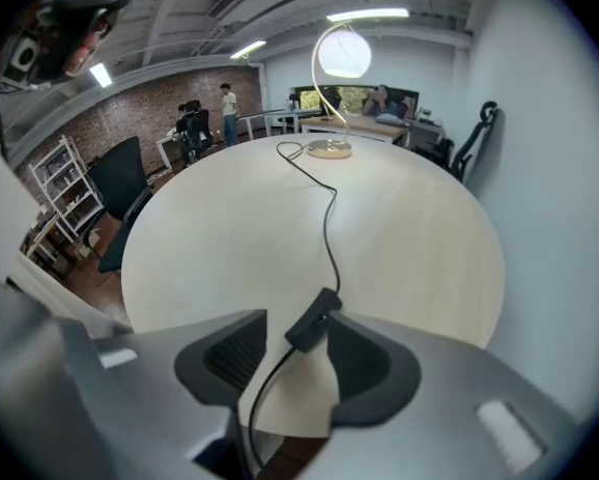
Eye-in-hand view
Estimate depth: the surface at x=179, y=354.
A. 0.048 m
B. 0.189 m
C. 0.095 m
A. 0.048 m
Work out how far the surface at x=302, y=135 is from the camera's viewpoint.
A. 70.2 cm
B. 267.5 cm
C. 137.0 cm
A. 70.2 cm
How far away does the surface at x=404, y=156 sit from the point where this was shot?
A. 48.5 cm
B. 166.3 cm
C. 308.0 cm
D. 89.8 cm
A. 48.5 cm
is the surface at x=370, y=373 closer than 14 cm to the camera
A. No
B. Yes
B. Yes
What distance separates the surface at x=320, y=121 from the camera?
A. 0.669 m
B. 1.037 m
B. 1.037 m
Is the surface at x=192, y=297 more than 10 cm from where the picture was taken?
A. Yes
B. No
A. Yes
